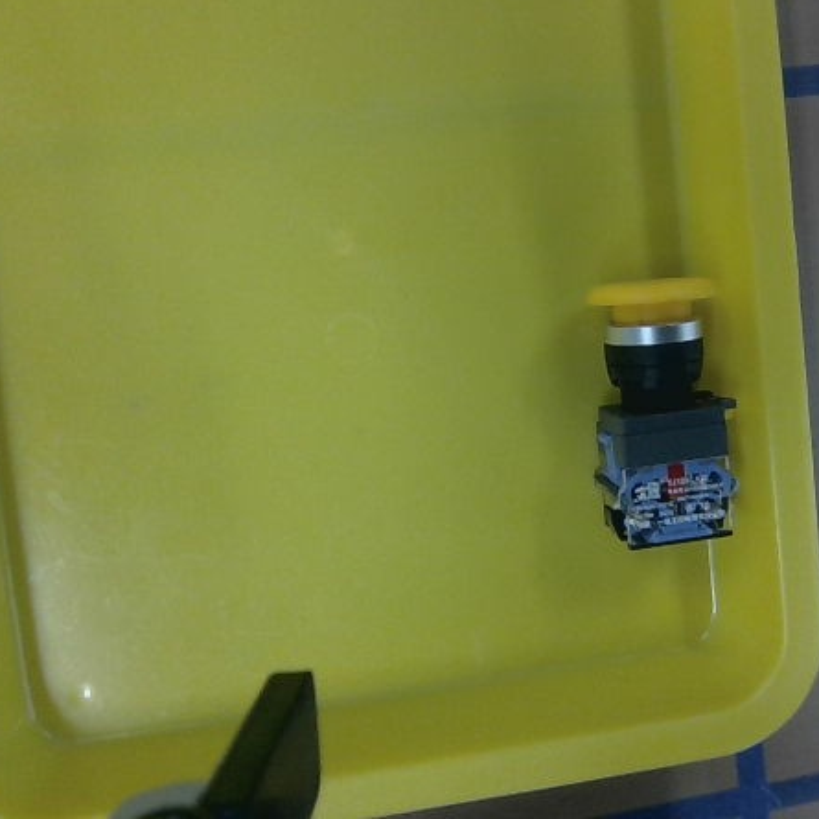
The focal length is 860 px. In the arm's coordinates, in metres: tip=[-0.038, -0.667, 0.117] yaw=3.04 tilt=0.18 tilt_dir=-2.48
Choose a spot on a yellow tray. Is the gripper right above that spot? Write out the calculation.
Yellow tray: at (286, 304)
Spot straight below the gripper: (500, 566)
Error right in the image: about -0.064 m
Error up in the image: about 0.084 m
Image right, in the arm's axes = (cos(yaw), sin(yaw)) = (cos(3.04), sin(3.04)) = (-0.995, 0.101)
Image up, in the arm's axes = (-sin(yaw), cos(yaw)) = (-0.101, -0.995)
Move = error right * image right + error up * image up = -0.064 * (-0.995, 0.101) + 0.084 * (-0.101, -0.995) = (0.055, -0.090) m
Target = tip + move = (-0.038, -0.667) + (0.055, -0.090) = (0.017, -0.757) m
Length of the move = sqrt(0.055^2 + (-0.090)^2) = 0.105 m
Lined up (within 0.02 m)? 0.105 >= 0.02, so no
